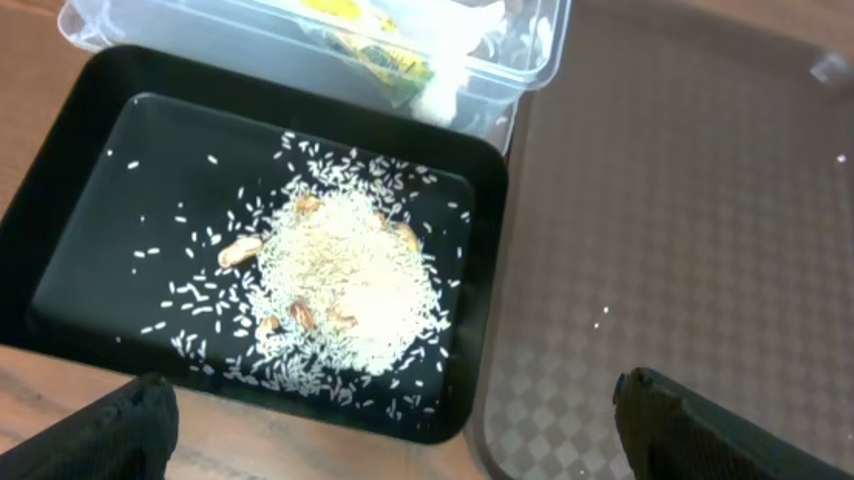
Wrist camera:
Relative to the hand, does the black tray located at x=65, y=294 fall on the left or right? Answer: left
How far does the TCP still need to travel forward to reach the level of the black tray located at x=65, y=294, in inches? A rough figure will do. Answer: 7 inches
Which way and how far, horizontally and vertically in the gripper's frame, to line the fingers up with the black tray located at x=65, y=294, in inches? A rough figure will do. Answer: left 8 inches, down 4 inches
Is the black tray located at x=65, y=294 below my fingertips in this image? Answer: no
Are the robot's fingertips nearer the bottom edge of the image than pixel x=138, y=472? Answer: no
